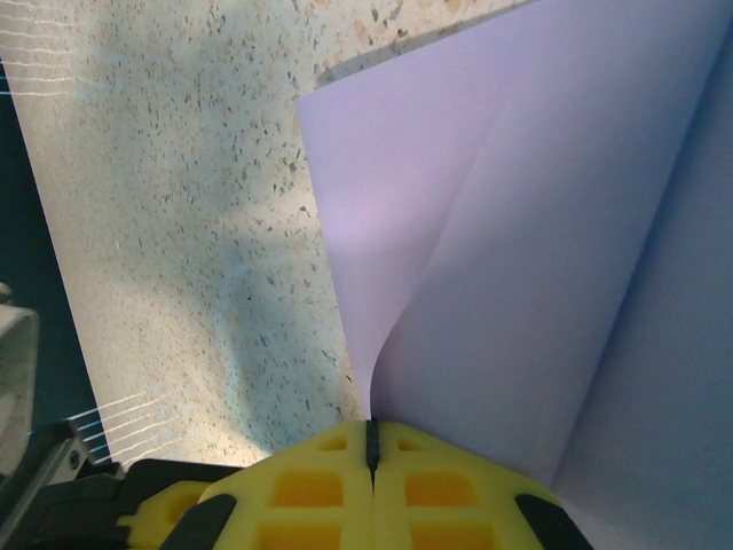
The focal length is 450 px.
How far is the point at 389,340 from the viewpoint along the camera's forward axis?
10.3cm

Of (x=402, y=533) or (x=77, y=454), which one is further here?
(x=77, y=454)

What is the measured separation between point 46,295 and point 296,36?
63.6 centimetres

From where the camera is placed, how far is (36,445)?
135mm

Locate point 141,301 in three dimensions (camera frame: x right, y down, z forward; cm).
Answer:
(-14.4, 1.4, 28.2)

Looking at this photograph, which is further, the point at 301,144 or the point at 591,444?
the point at 301,144

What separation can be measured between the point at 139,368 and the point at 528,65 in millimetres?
346

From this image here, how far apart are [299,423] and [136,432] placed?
327 millimetres

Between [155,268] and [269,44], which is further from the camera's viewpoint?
[155,268]

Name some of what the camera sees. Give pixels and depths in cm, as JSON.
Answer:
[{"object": "paper", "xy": [515, 253], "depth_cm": 7.5}]

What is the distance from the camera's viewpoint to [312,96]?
0.357ft

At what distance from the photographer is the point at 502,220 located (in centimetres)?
7.6

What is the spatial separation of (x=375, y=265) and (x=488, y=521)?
0.198 feet

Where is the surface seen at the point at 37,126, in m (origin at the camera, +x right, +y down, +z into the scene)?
(-0.330, -0.153, 0.442)

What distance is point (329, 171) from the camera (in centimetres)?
11.0

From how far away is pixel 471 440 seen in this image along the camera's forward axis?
9.3 centimetres

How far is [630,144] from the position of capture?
0.06m

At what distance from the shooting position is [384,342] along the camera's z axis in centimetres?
10.9
